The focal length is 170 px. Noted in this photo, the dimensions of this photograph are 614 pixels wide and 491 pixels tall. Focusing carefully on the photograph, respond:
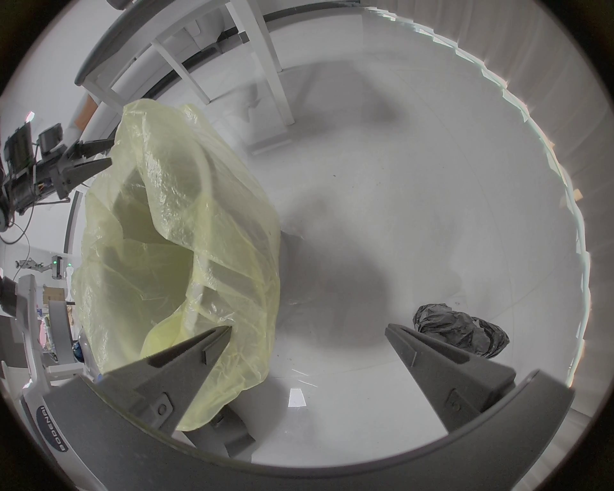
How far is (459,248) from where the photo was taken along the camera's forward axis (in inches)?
10.18

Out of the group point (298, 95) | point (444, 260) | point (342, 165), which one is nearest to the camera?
point (444, 260)

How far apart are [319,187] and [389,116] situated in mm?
281

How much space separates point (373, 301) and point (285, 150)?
15.23 inches

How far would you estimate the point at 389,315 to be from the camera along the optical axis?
27.1 centimetres

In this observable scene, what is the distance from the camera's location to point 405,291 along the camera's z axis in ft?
0.890

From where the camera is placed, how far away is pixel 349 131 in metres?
0.346

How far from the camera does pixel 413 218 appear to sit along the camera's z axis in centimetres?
28.8

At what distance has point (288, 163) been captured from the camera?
362 mm

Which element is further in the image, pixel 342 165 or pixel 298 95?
pixel 298 95

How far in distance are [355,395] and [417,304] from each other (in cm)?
21.9

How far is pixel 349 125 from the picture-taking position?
0.349m

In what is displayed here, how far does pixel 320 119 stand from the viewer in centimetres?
36.9

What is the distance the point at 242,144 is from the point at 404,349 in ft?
1.744

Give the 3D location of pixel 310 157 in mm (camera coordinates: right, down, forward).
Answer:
(10, -203, 353)

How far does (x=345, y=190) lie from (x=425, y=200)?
0.552 feet

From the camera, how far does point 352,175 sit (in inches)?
12.86

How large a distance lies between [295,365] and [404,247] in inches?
12.27

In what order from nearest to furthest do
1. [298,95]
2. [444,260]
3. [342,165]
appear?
[444,260]
[342,165]
[298,95]

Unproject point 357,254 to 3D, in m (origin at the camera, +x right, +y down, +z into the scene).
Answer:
(0.095, 0.017, 0.300)

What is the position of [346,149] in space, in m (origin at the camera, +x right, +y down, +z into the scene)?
(0.091, -0.219, 0.339)

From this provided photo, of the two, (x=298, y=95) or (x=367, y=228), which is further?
(x=298, y=95)
